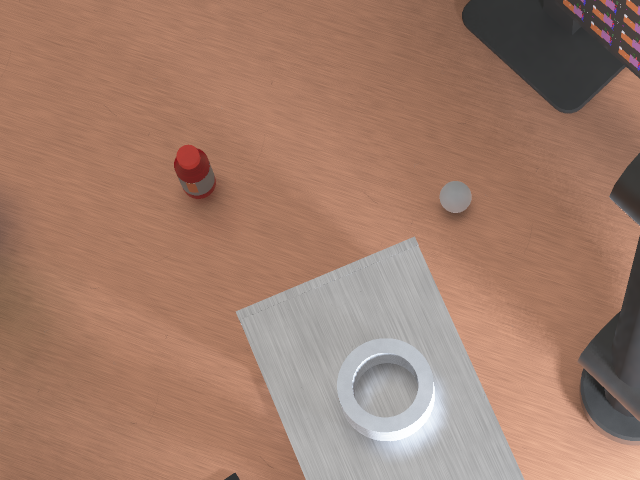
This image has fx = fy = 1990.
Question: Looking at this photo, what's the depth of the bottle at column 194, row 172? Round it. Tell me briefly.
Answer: Roughly 2.6 meters.

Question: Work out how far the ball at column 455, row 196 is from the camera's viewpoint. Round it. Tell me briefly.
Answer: Close to 2.6 meters.

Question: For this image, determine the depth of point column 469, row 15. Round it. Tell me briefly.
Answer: About 2.8 meters from the camera.

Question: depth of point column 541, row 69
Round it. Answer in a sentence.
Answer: The depth is 2.7 meters.

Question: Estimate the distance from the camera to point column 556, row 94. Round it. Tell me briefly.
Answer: 2.7 meters from the camera.

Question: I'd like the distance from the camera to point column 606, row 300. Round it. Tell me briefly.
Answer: Roughly 2.6 meters.

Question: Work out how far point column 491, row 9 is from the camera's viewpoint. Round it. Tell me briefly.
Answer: Maybe 2.8 meters.

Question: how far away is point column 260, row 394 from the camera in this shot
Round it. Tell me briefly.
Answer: Close to 2.6 meters.

